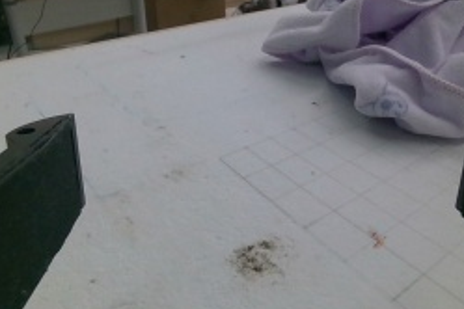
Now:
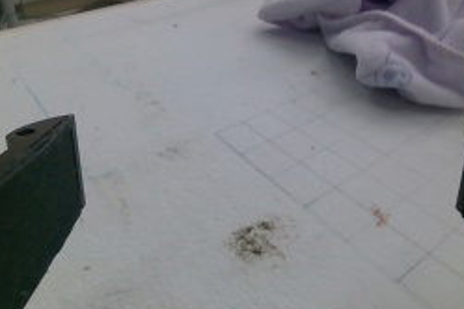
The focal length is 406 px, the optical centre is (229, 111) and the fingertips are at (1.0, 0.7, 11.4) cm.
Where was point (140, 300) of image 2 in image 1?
out of view
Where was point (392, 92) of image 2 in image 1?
[389, 122]
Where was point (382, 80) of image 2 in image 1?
[380, 110]
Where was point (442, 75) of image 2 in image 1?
[437, 106]
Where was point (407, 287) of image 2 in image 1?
[402, 306]
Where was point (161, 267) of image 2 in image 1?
[164, 281]
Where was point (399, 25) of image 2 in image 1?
[396, 58]
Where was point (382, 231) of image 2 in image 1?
[379, 253]
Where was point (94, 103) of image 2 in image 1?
[103, 127]
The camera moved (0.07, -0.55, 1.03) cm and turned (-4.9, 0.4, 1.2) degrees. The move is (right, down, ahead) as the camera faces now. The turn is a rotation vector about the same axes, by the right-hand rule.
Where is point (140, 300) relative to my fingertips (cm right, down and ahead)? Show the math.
Match in image 1: out of view, so can't triangulate
Depth ≈ 14.3 cm
Right of the camera = (x − centre x) × depth ÷ focal length = (140 − 229) × 14.3 ÷ 406 = -3.1 cm
Down from the camera = (y − centre y) × depth ÷ focal length = (300 − 111) × 14.3 ÷ 406 = 6.7 cm
Offset = (right, down, depth) − fingertips = (-3.1, 6.7, 14.3) − (1.0, 0.7, 11.4) = (-4.1, 6.0, 2.9) cm
Between the fingers? no
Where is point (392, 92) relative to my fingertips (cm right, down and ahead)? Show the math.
Match in image 1: (389, 122)
Lens distortion: small
With the camera's turn undone = (389, 122) rotated by (4.9, -0.4, -1.2) degrees = (386, 84)
Parallax in y = 84 − 92 = -8 px, too small to triangulate
Depth ≈ 26.3 cm
Right of the camera = (x − centre x) × depth ÷ focal length = (392 − 229) × 26.3 ÷ 406 = 10.6 cm
Down from the camera = (y − centre y) × depth ÷ focal length = (92 − 111) × 26.3 ÷ 406 = -1.2 cm
Offset = (right, down, depth) − fingertips = (10.6, -1.2, 26.3) − (1.0, 0.7, 11.4) = (9.6, -1.9, 14.9) cm
Between the fingers? no
